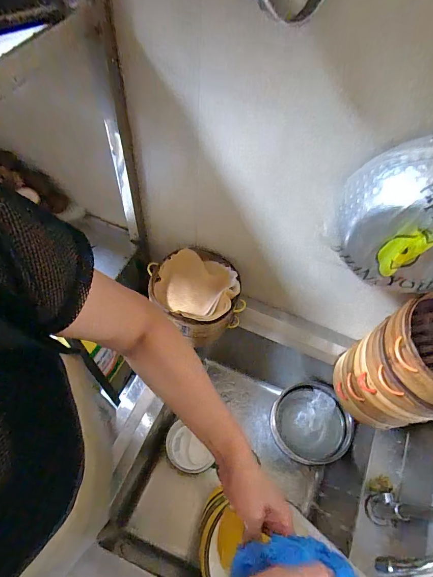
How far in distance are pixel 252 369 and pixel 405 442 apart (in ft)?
1.299

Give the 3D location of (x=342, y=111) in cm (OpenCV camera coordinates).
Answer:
(17.2, -23.1, 49.6)

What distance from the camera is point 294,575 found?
287 millimetres

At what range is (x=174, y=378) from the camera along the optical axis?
0.382 m

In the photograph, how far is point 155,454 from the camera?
32.39 inches

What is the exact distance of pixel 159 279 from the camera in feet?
2.217

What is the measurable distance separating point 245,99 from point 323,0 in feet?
0.539

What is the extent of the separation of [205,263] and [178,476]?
21.84 inches

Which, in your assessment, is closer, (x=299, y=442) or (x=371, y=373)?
(x=371, y=373)

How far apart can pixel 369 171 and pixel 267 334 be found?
1.369 feet

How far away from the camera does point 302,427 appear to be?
79.0 centimetres

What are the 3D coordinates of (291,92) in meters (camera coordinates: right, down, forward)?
(0.096, -0.242, 0.471)

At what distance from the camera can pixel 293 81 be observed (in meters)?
0.457

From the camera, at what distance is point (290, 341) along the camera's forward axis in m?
0.754

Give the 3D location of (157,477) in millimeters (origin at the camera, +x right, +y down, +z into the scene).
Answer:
(-153, 498, 777)

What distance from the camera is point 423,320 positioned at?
0.503 m

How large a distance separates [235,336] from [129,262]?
293mm

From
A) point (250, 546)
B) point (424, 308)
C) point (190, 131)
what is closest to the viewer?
point (250, 546)

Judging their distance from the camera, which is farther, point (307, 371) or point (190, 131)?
point (307, 371)

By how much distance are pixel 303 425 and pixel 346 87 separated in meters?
0.688

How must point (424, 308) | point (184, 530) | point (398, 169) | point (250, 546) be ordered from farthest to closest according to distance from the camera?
point (184, 530) → point (424, 308) → point (398, 169) → point (250, 546)

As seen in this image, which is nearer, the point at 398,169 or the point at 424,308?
the point at 398,169

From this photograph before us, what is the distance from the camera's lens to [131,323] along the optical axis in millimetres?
369
